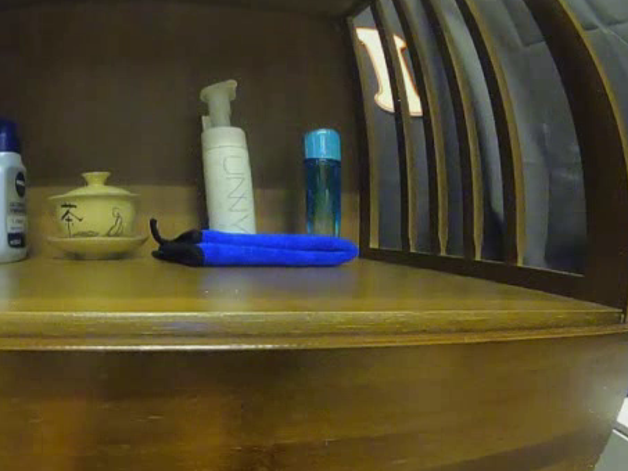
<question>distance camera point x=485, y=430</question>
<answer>Roughly 165 mm from the viewpoint.</answer>
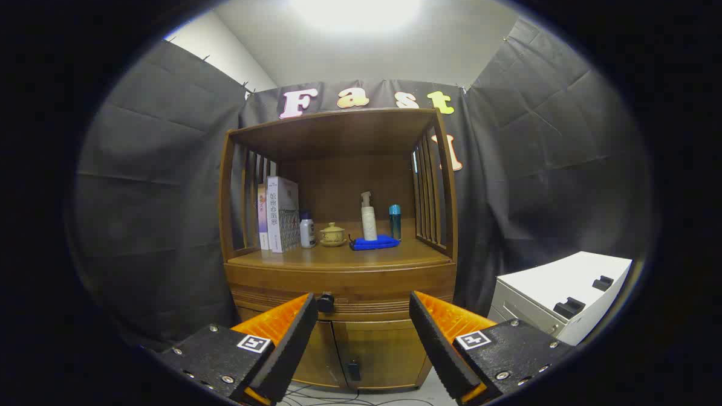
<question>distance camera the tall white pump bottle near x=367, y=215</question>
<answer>Roughly 636 mm from the viewpoint.</answer>
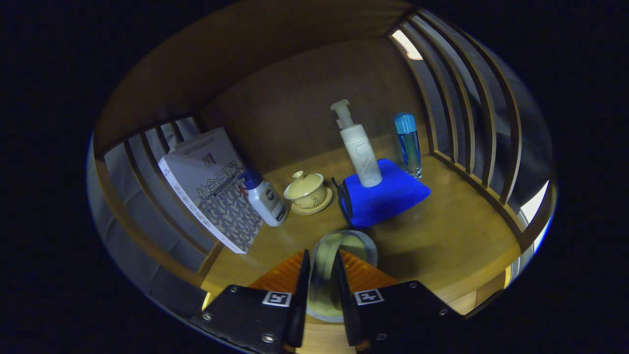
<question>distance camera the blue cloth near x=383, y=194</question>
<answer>Roughly 244 mm from the viewpoint.</answer>
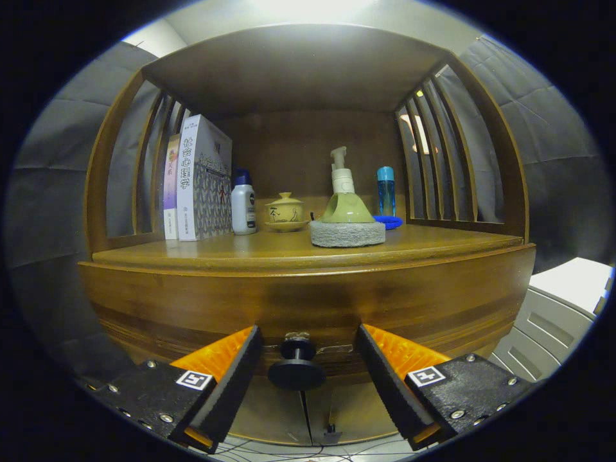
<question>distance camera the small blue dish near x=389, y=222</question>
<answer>Roughly 334 mm from the viewpoint.</answer>
